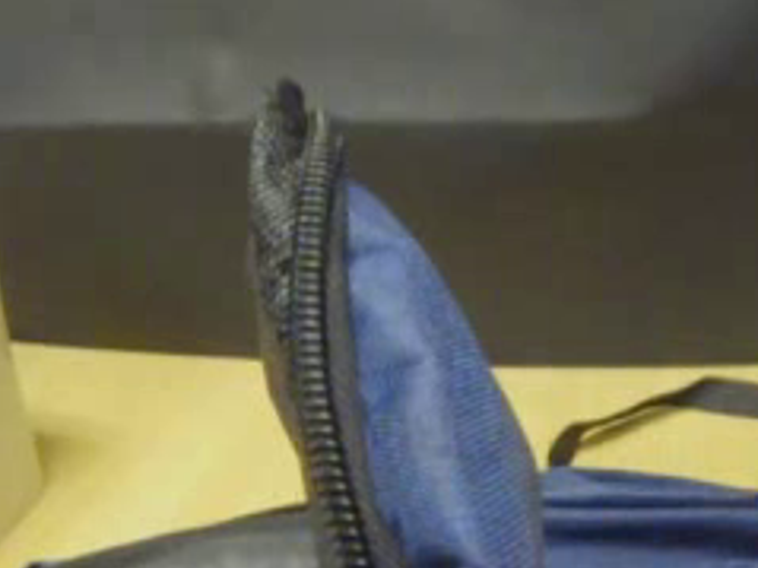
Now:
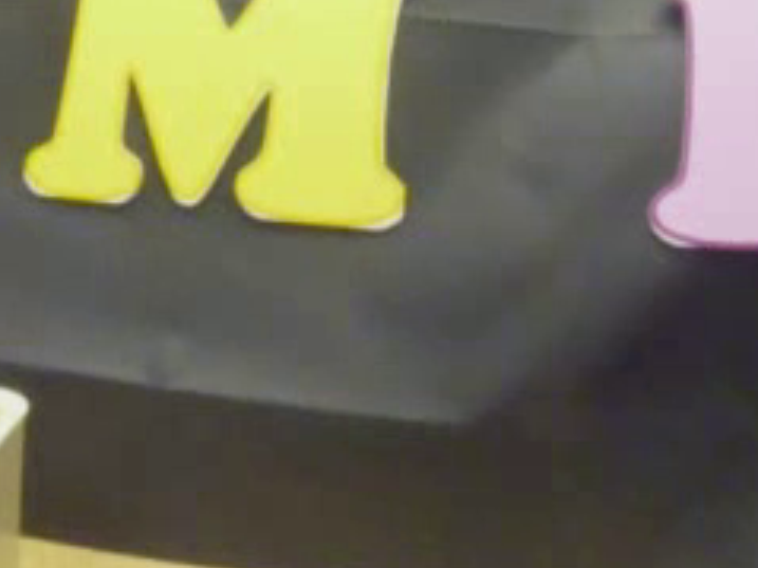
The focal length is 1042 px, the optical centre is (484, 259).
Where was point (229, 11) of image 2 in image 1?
out of view
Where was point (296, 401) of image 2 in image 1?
[404, 114]
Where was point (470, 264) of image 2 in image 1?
out of view
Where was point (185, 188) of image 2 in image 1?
out of view
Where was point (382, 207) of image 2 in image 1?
out of view
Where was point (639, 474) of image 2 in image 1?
out of view
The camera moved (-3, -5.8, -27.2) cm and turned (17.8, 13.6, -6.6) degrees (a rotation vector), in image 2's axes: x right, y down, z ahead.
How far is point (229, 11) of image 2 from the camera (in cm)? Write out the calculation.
Same point in image 1: out of view, so can't triangulate
Depth ≈ 89.2 cm
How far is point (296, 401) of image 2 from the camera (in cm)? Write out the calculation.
Same point in image 1: (404, 114)
Lens distortion: too large to triangulate
Depth ≈ 84.5 cm
